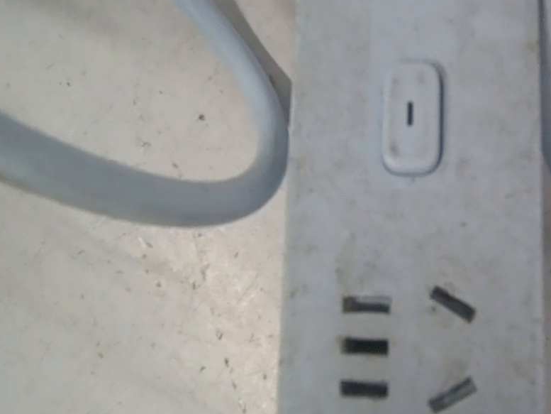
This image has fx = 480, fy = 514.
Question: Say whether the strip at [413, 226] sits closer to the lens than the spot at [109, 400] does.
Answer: Yes.

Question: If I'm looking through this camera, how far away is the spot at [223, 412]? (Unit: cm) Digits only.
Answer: 13.1

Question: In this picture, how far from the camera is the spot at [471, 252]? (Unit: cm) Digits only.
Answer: 7.4

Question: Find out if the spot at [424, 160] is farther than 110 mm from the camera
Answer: No.

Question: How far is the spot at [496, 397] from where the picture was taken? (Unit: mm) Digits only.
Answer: 69

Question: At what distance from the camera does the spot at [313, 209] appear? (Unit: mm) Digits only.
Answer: 84

